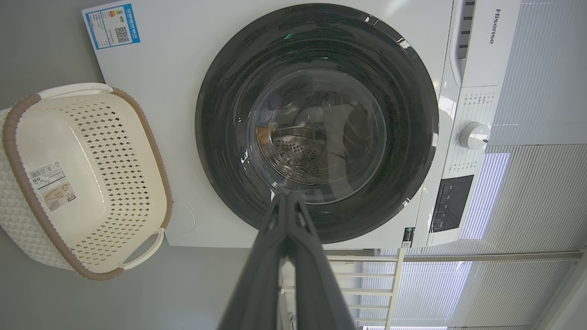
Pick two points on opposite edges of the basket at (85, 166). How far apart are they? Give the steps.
Real span ~ 26.1 cm
Opposite edges: (85, 83), (85, 277)
Span in pixels = 277 - 83 = 194 px
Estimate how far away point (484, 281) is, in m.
1.469
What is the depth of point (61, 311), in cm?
34.7
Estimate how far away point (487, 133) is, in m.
0.411
